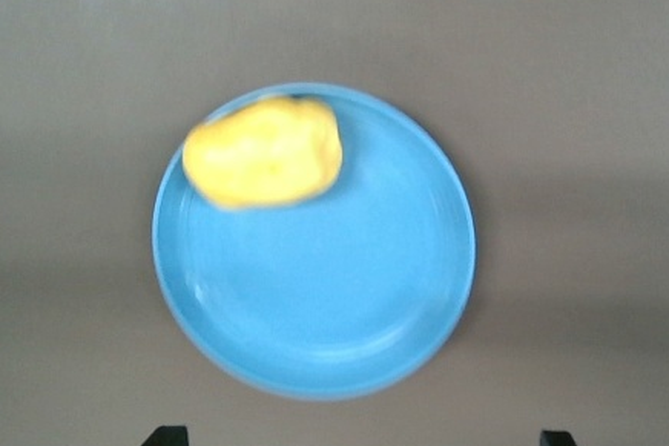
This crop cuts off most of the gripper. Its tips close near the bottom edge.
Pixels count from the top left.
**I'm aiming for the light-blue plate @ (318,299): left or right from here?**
left

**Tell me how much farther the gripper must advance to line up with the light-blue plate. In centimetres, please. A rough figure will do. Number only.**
23

